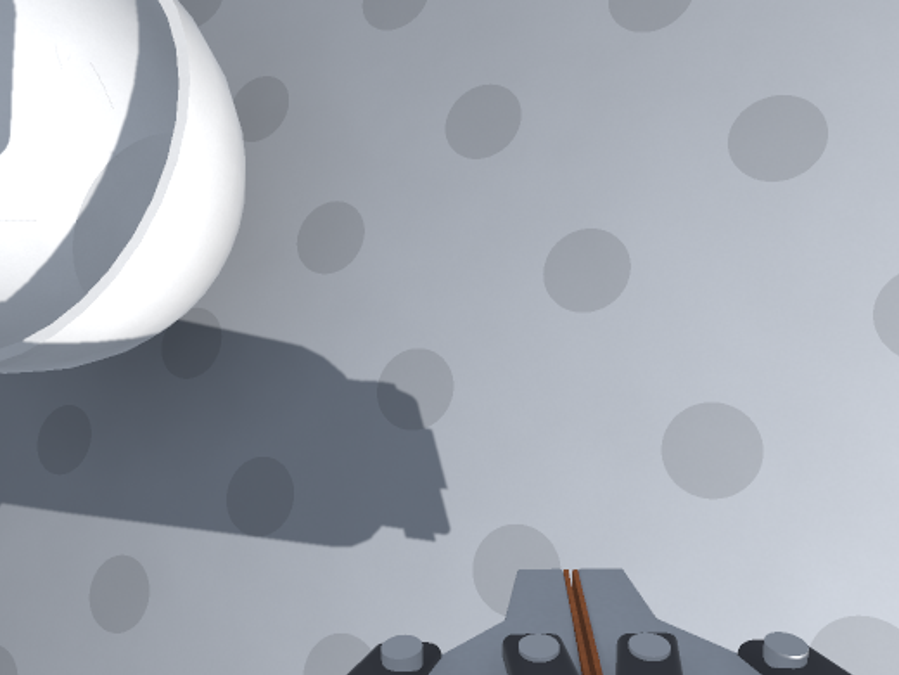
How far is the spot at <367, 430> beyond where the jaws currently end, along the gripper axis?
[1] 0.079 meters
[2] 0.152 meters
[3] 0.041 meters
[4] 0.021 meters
1
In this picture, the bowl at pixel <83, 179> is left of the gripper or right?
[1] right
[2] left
2
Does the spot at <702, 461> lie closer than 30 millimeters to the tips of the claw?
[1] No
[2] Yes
1
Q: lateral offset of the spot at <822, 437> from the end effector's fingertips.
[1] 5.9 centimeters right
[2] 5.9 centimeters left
1
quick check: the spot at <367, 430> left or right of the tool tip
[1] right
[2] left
2
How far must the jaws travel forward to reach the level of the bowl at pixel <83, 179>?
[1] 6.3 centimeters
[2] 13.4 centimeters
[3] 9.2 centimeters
2
